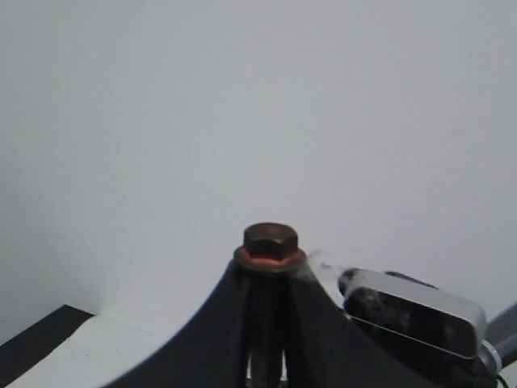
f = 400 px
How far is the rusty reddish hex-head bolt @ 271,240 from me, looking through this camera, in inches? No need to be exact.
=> 4 in.
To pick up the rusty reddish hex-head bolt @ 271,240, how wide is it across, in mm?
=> 15 mm.
